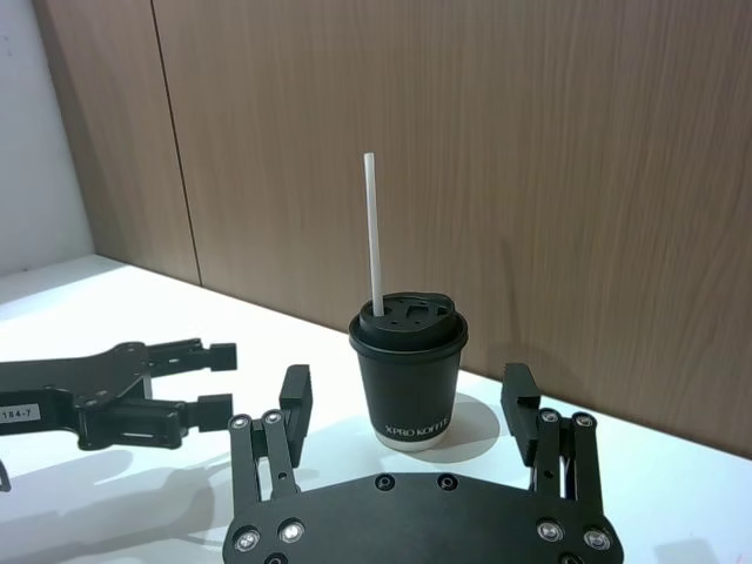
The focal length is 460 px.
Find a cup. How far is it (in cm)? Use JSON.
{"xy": [408, 349], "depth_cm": 32.0}
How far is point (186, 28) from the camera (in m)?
0.572
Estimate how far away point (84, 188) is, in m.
0.899
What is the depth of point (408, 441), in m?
0.354
